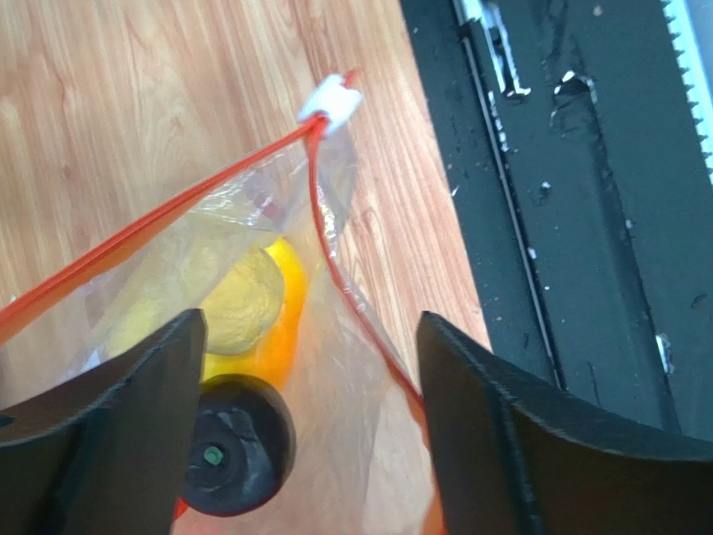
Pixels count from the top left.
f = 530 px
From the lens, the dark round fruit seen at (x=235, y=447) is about 0.216 meters away.
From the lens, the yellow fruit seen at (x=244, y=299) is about 0.360 meters away.
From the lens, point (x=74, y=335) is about 0.375 meters away.
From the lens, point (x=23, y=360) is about 0.377 meters away.
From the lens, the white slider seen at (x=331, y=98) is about 0.361 meters away.
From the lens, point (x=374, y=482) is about 0.369 meters away.
